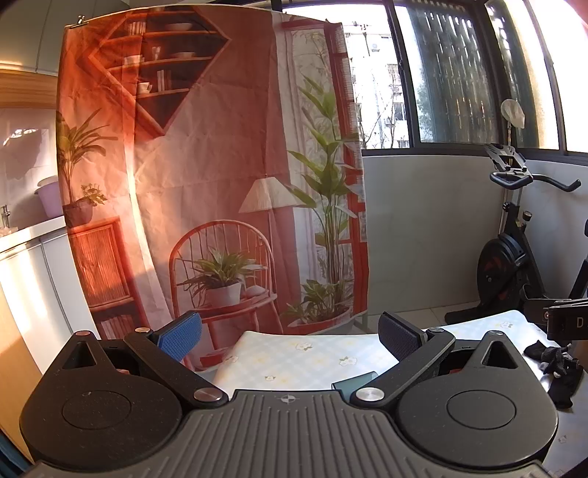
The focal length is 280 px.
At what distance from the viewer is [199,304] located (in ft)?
3.048

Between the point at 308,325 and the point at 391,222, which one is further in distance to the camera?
the point at 391,222

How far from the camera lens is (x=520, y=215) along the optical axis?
96.0 cm

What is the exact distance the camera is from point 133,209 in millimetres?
752

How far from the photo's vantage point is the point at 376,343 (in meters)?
0.646

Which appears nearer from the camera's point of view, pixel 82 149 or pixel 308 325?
pixel 82 149

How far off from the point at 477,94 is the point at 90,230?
2.222m

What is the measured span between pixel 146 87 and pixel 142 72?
6.0 cm

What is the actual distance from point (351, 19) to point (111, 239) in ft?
5.587

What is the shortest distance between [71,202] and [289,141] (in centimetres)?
78.7

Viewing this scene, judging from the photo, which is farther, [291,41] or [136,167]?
[291,41]

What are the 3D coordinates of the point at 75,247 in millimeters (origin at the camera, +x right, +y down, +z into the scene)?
(-674, -5, 669)

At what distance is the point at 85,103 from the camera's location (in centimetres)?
58.8

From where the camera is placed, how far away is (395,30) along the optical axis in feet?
3.793

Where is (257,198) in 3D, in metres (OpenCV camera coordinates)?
(-0.115, -0.178, 0.952)

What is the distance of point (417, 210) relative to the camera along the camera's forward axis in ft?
4.619

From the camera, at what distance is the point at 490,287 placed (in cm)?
118.9

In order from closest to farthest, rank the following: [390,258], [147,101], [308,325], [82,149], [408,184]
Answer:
[82,149], [147,101], [308,325], [408,184], [390,258]

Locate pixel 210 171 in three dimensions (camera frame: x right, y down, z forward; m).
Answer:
(-0.263, -0.255, 0.851)

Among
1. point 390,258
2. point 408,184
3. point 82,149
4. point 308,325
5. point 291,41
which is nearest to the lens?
point 82,149

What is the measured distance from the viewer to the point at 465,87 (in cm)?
131.1

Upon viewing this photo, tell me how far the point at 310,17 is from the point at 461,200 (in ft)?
4.122

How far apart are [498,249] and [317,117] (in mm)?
1119
